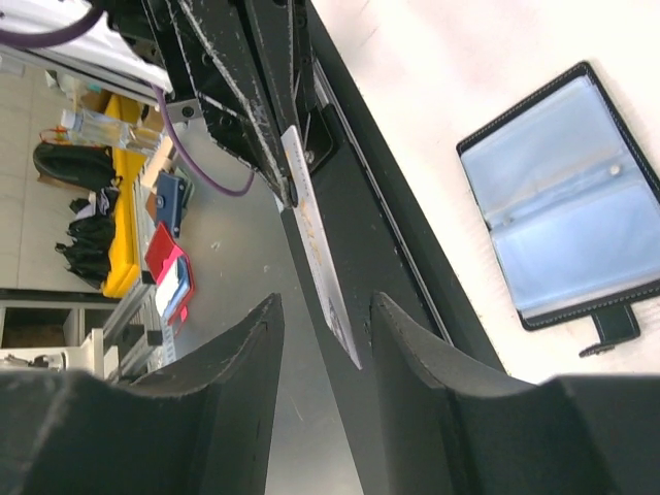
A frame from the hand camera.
Query: How far across, left or right, is the card holder located at x=562, y=179 from the jaws (mm)?
Result: 153 mm right
Query: What is the depth gap between the gripper fingertips and the card holder located at x=562, y=179, along the approach direction only (mm)?
Result: approximately 122 mm
